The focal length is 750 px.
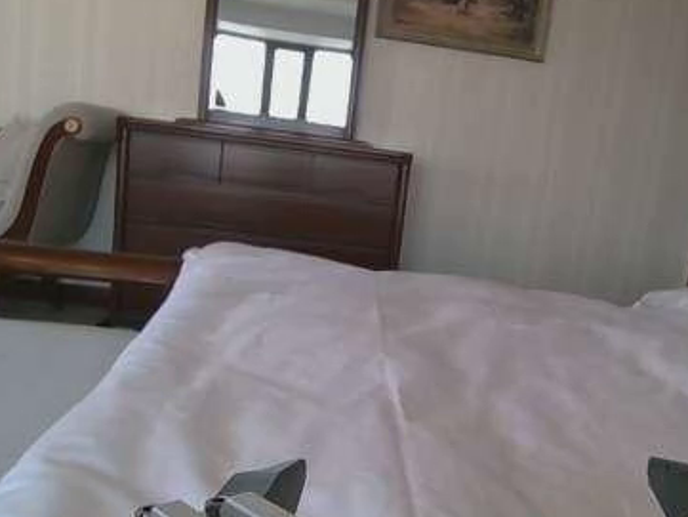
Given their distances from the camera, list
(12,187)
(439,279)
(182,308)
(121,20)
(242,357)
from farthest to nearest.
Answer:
1. (121,20)
2. (12,187)
3. (439,279)
4. (182,308)
5. (242,357)

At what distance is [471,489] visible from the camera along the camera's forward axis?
0.555 metres

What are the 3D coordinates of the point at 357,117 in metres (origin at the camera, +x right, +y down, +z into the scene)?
(0.072, -0.645, 3.517)

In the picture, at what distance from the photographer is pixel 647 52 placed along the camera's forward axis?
354.3cm

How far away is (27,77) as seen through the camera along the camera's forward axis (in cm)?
349.4

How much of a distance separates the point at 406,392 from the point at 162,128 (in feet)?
8.231

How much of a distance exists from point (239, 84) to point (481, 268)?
1.414 m

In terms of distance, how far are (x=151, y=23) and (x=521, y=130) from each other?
68.41 inches

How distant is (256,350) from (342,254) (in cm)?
225.8

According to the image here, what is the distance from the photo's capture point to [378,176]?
3118 mm

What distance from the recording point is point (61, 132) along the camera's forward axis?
9.214 feet

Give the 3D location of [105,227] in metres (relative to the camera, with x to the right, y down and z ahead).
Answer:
(-1.041, -0.130, 3.493)

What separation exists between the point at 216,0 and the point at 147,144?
782 mm

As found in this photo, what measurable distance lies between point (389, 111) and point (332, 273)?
225.5 cm

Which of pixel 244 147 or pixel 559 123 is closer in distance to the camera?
pixel 244 147

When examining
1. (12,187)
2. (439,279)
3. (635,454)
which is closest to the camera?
(635,454)

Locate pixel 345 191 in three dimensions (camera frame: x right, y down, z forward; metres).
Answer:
(0.017, -0.270, 3.119)

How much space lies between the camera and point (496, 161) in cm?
359.5

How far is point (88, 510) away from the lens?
1.618 feet

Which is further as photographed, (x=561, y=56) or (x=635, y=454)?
(x=561, y=56)

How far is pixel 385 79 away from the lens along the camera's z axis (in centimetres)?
353.2

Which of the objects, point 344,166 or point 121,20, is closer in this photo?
point 344,166

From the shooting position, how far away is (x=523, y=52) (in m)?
3.519
